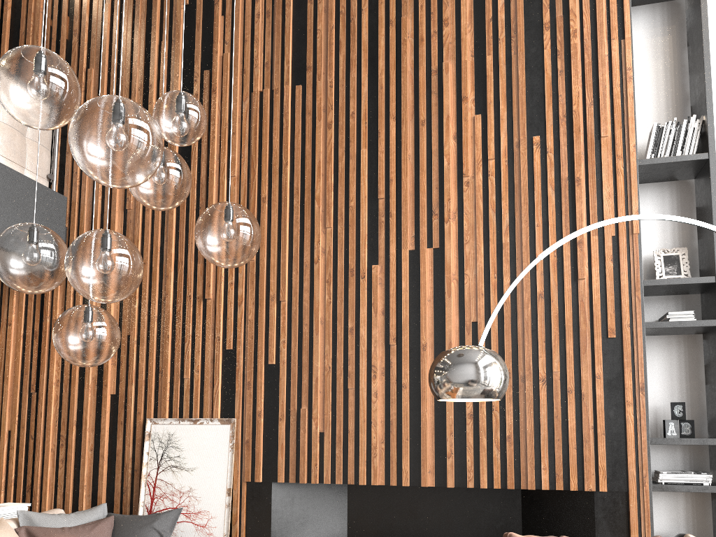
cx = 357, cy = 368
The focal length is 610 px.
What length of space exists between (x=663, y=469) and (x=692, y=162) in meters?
2.04

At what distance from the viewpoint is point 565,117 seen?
4.05 metres

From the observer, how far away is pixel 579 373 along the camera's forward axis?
3.88 meters

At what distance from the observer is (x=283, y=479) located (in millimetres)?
4286

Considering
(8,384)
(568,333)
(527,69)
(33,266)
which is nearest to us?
(33,266)

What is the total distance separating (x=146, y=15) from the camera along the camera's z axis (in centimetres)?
500

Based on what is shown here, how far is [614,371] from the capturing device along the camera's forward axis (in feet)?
12.6

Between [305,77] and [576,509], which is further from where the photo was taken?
[305,77]

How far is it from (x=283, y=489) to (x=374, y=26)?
3432mm

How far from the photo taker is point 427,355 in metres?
4.12

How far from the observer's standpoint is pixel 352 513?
4609 mm

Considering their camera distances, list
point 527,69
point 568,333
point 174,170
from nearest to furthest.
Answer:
1. point 174,170
2. point 568,333
3. point 527,69

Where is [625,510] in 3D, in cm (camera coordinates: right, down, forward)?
(164, 87, 375)

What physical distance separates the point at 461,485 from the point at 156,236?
116 inches

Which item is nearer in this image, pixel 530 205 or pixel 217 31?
pixel 530 205

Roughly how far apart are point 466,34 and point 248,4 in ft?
5.73

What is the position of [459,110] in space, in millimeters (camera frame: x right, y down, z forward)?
(707, -1788, 4253)

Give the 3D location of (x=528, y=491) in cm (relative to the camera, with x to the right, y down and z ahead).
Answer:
(119, 86, 427)

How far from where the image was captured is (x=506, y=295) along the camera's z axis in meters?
2.53

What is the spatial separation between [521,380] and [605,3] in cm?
257

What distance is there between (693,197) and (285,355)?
307 centimetres

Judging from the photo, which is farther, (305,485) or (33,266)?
(305,485)

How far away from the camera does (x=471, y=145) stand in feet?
13.7
